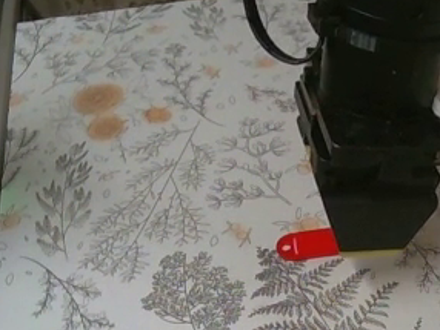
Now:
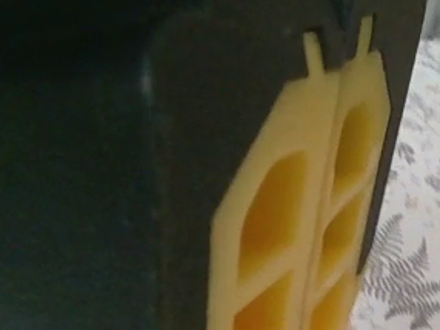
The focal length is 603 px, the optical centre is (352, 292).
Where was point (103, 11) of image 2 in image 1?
out of view
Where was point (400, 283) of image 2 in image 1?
out of view
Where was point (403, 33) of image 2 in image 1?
moved
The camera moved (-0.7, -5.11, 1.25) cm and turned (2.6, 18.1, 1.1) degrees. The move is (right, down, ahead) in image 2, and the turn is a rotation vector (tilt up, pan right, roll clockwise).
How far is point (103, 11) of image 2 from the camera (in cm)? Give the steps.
Match in image 1: out of view, so can't triangulate
Depth by eye: about 3.5 cm
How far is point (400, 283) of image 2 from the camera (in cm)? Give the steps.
Match in image 1: out of view, so can't triangulate
Depth by eye: about 43.9 cm
